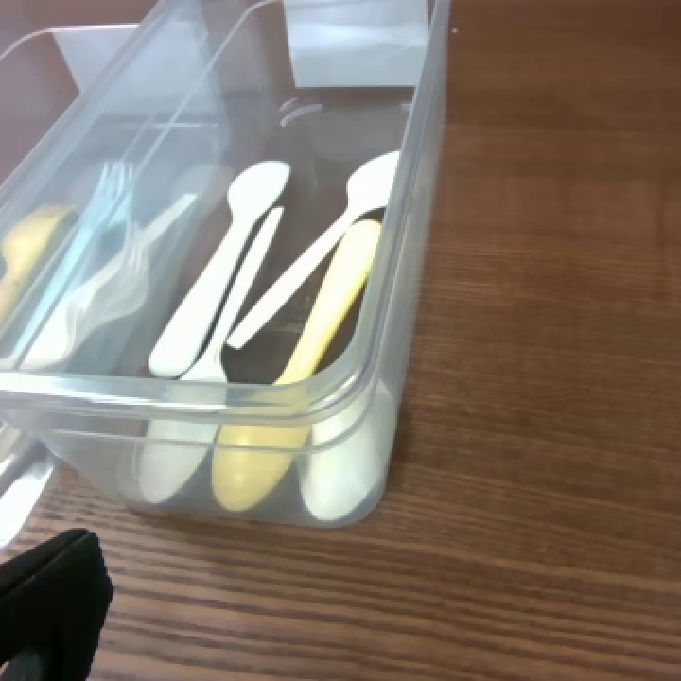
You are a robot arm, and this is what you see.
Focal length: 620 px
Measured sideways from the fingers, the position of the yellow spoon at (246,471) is 48mm left.
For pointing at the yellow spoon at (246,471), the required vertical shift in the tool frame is down.
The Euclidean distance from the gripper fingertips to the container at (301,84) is 383mm.
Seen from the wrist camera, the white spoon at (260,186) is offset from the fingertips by 83mm left.
